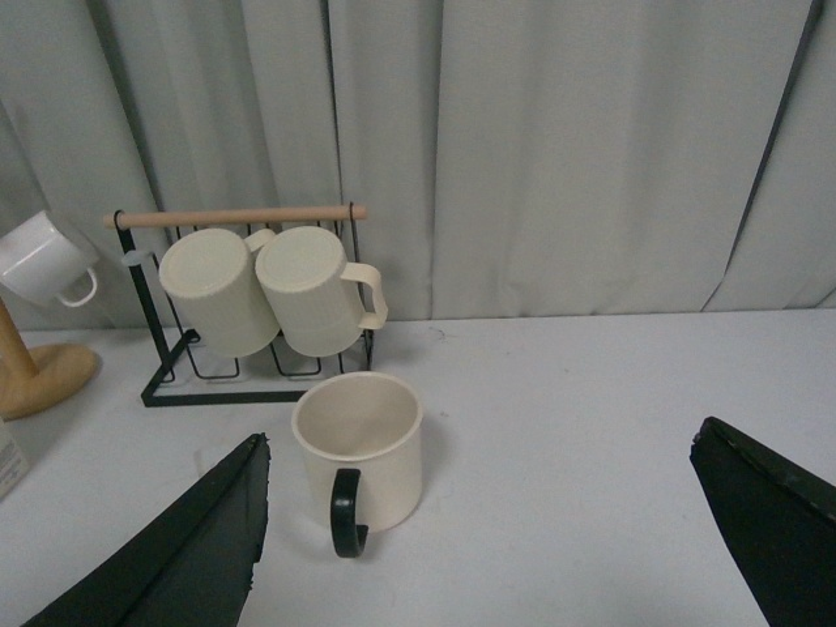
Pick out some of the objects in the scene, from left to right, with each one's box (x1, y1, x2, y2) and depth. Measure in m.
cream mug: [0, 212, 98, 307], 0.483 m
gray curtain: [0, 0, 836, 328], 0.513 m
wooden mug stand: [0, 298, 98, 421], 0.544 m
black dish rack: [106, 204, 374, 408], 0.489 m
cream mug: [159, 229, 280, 358], 0.423 m
cream mug: [256, 226, 388, 357], 0.423 m
cream mug: [291, 372, 423, 558], 0.451 m

